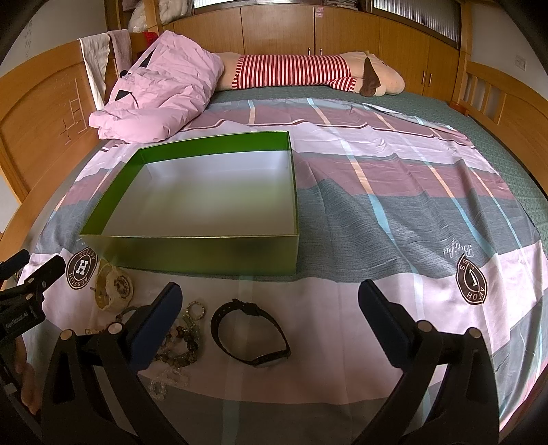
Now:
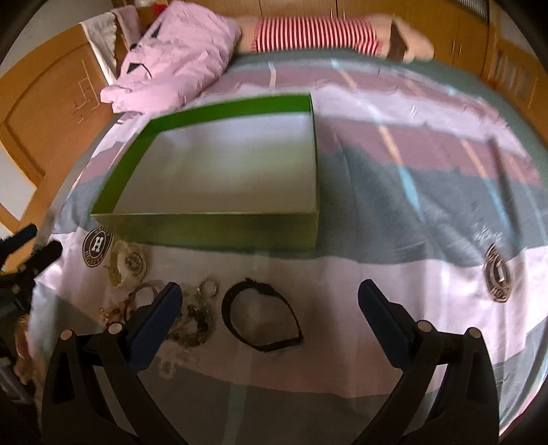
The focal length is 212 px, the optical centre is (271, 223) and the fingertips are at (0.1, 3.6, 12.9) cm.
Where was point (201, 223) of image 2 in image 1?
[188, 248]
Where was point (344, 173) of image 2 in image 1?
[319, 204]
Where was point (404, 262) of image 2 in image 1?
[378, 278]
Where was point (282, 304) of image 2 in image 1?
[268, 322]
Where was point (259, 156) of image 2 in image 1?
[240, 189]
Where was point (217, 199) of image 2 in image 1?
[201, 228]
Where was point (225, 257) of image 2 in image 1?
[211, 281]
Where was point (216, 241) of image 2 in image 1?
[202, 265]
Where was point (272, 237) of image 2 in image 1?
[255, 261]
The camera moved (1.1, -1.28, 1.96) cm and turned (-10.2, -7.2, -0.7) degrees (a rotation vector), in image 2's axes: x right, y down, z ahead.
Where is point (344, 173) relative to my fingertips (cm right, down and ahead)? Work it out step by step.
In image 1: (319, 204)
Lens distortion: small
Corrected for the turn = (319, 204) rotated by (10.2, 7.2, 0.7) degrees = (351, 164)
Disparity in y = 164 − 173 = -9 px, too small to triangulate
Depth ≈ 25.6 cm
Right of the camera ≈ 9.5 cm
Down from the camera ≈ -6.5 cm
Offset = (right, down, depth) − fingertips = (9.5, -6.5, 25.6) − (0.1, 3.6, 12.9) = (9.4, -10.1, 12.7) cm
Between the fingers? no
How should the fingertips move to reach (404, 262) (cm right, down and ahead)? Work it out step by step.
In image 1: (378, 278)
Lens distortion: too large to triangulate
Depth ≈ 17.9 cm
Right of the camera ≈ 13.4 cm
Down from the camera ≈ 4.0 cm
Offset = (right, down, depth) − fingertips = (13.4, 4.0, 17.9) − (0.1, 3.6, 12.9) = (13.3, 0.4, 5.0) cm
Between the fingers? no
